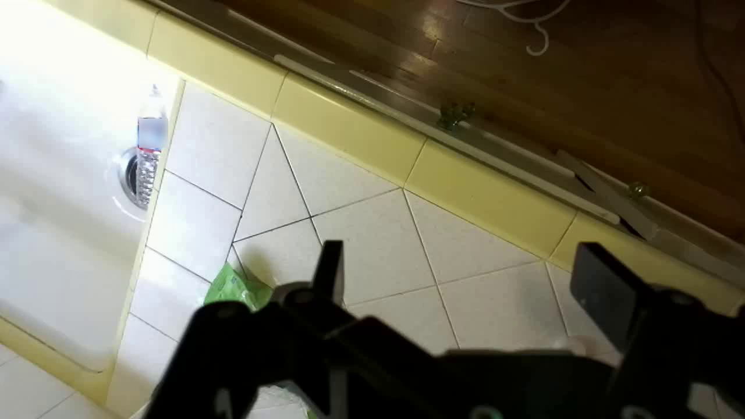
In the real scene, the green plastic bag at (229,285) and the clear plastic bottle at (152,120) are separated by 317 millimeters, point to point.
